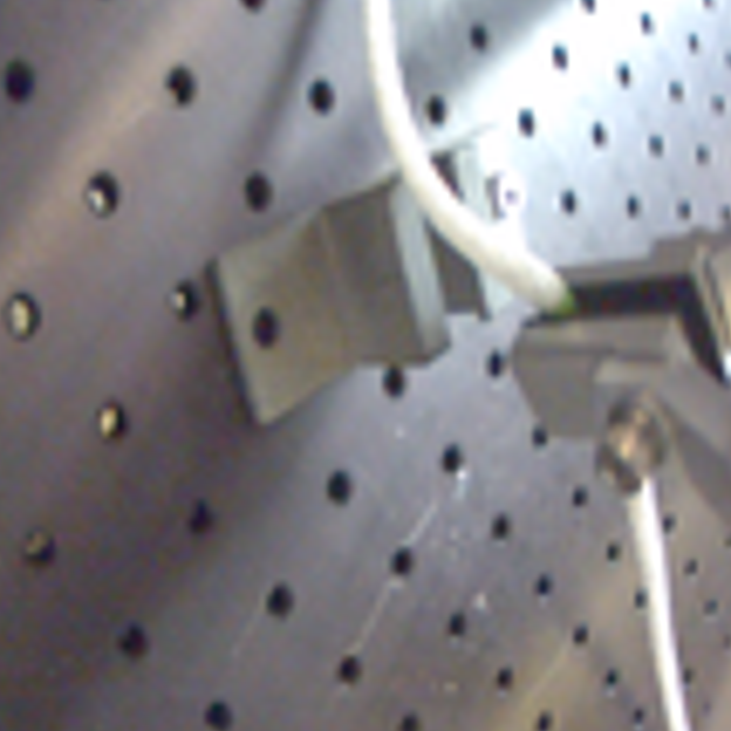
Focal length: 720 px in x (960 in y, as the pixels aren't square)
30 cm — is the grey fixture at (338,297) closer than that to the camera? Yes
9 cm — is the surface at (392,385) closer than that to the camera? No
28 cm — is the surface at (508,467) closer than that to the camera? Yes
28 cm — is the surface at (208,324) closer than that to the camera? Yes
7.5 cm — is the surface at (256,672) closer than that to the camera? No
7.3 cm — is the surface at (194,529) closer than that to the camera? No
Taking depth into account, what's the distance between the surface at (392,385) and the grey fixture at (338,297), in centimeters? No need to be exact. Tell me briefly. About 3 cm, straight-line.
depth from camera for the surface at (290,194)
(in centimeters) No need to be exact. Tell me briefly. That's 16 cm.
